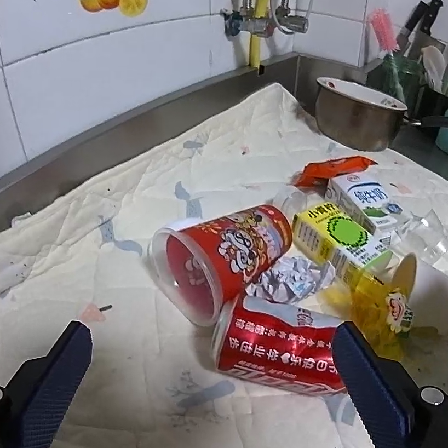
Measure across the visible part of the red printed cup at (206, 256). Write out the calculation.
True size ≈ 12.3 cm
Edges: (167, 296), (256, 207)
Apparent size = sqrt((256 - 167)^2 + (296 - 207)^2) = 126 px
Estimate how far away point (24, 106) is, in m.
0.286
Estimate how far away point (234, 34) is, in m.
0.498
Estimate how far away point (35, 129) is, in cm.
30.9
